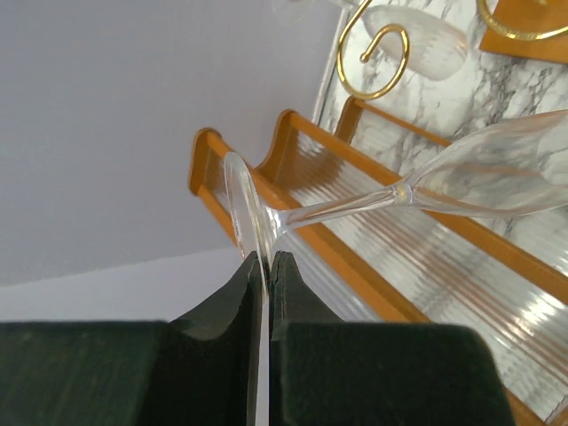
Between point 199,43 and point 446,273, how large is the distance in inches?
20.86

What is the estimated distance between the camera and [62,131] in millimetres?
505

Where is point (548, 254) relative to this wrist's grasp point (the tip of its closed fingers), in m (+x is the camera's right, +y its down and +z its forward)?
(0.328, 0.026, 0.273)

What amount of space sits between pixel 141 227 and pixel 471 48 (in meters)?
0.609

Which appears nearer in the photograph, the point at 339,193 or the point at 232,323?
the point at 232,323

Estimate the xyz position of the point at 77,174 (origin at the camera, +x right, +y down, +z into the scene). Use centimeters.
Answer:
(-33.1, -6.8, 54.4)

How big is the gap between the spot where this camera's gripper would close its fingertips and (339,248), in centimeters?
17.3

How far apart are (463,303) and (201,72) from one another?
1.804 feet

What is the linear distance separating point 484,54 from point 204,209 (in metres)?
0.538

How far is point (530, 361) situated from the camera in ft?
1.399

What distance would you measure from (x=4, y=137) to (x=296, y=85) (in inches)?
19.16

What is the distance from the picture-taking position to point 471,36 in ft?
1.561

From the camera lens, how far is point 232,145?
67.6 cm

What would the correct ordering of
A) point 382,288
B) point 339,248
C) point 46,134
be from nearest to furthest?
point 382,288
point 339,248
point 46,134

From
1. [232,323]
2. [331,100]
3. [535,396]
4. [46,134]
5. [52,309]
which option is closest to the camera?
[232,323]

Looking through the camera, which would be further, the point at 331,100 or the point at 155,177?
the point at 331,100

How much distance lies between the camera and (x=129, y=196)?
1.991 feet

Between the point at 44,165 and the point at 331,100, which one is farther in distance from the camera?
the point at 331,100

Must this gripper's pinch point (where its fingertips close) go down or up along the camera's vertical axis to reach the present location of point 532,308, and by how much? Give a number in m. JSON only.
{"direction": "down", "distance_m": 0.096}

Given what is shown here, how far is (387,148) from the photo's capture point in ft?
1.974

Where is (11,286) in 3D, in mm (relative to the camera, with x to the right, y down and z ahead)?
(-451, 112, 562)

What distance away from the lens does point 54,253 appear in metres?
0.579

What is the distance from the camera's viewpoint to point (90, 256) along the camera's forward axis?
61.8 centimetres

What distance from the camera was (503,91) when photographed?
45.0cm

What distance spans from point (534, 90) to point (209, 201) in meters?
0.448

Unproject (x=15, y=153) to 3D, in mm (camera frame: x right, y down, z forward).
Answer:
(-384, -90, 486)

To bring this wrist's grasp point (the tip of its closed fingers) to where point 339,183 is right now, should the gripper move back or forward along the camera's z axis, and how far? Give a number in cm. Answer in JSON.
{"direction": "forward", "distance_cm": 36.9}
